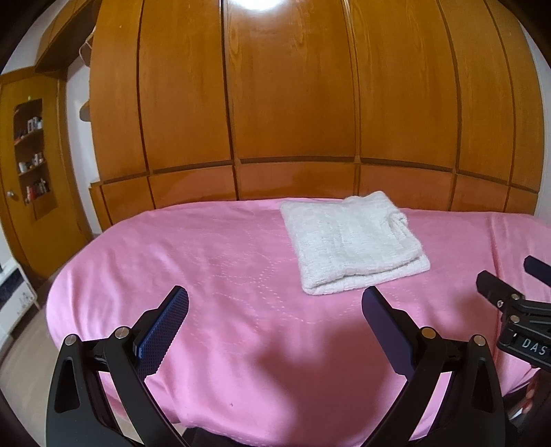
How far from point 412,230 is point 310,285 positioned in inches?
12.00

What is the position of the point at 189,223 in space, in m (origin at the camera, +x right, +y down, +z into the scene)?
(-0.226, -0.014, 0.522)

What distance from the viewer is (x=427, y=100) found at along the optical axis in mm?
457

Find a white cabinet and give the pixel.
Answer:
(14,292)

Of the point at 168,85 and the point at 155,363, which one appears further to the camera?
the point at 168,85

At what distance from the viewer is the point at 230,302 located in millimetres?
281

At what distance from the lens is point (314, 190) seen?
0.648 m

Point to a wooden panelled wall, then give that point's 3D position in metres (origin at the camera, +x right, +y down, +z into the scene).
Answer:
(293, 103), at (0.048, -0.364, 0.538)

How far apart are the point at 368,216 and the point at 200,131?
0.553 meters

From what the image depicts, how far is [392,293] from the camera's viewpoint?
26.7cm

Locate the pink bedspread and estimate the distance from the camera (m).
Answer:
[214,261], 0.360 m

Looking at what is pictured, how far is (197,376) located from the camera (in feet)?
0.582

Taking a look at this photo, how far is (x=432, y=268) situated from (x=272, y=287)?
0.934 ft

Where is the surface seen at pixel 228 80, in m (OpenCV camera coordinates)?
(-0.146, -0.452, 0.521)

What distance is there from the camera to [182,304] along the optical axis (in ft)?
0.322

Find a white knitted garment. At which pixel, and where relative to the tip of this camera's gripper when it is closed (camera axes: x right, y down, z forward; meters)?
(351, 242), offset (0.123, -0.012, 0.202)

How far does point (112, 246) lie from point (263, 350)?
456 mm

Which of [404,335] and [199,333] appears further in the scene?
[199,333]

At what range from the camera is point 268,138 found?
593mm

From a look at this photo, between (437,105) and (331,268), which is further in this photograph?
(437,105)

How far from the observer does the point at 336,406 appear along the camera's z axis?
144 millimetres
